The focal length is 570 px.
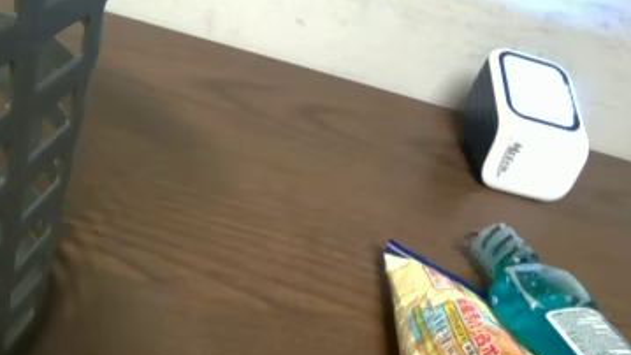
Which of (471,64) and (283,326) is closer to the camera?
(283,326)

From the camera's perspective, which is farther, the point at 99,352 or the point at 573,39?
the point at 573,39

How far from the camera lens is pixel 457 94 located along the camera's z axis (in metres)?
0.63

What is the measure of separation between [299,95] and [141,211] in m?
0.24

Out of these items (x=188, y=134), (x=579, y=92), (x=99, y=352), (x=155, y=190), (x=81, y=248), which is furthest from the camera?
(x=579, y=92)

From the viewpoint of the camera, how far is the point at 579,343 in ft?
1.06

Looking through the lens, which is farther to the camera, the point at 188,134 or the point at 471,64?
the point at 471,64

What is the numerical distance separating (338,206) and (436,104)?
25.4cm

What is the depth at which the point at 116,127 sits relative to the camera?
0.41 meters

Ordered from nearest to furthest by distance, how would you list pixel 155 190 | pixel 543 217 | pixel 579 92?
1. pixel 155 190
2. pixel 543 217
3. pixel 579 92

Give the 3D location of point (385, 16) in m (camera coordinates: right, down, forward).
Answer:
(0.067, -0.157, 0.581)

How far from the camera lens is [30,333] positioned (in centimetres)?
25.5

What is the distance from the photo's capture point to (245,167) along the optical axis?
0.42 meters

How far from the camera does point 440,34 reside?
1.939 ft

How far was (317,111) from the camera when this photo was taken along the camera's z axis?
529 millimetres

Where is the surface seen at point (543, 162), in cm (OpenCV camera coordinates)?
(19.1, -1.2, 49.9)

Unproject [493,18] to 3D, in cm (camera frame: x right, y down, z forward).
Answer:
(17.2, -15.5, 58.4)

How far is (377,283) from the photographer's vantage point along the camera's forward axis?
14.39 inches

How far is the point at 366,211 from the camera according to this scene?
42.5 centimetres

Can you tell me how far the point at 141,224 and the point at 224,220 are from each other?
0.177ft

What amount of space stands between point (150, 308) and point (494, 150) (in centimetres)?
32.5

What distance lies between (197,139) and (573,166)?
31.6 centimetres

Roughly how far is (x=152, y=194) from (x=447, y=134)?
31.9cm
